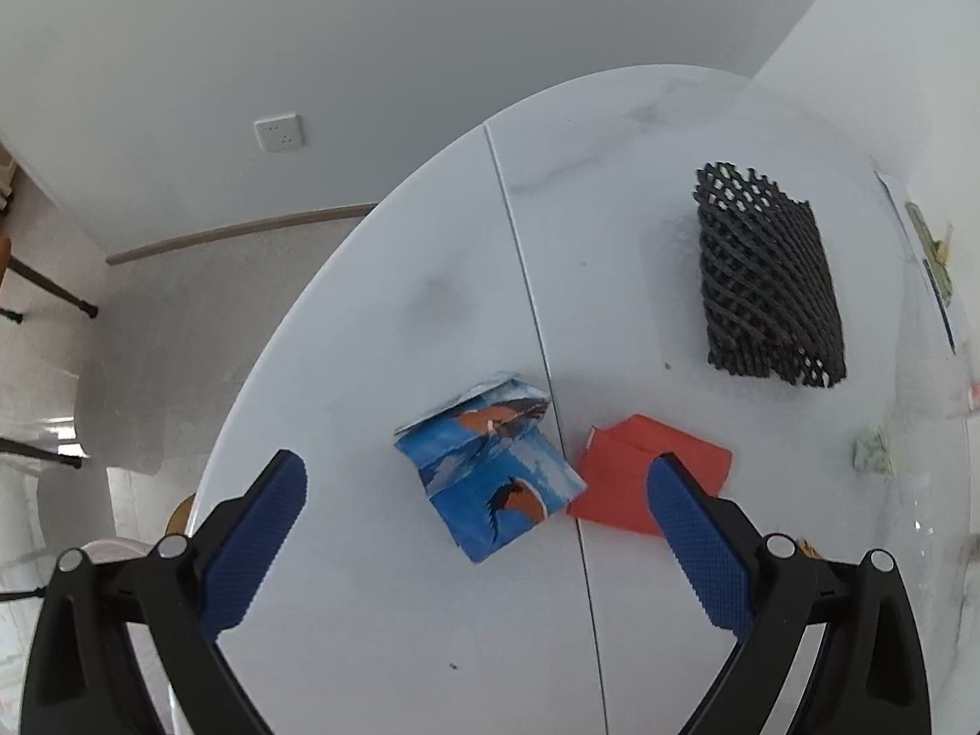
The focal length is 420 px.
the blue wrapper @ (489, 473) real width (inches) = 1.9
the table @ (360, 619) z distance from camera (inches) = 5.5
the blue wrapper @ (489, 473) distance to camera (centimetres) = 14.4
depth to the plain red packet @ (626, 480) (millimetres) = 162
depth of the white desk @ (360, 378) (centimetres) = 16.9
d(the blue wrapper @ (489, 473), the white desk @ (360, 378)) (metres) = 0.066
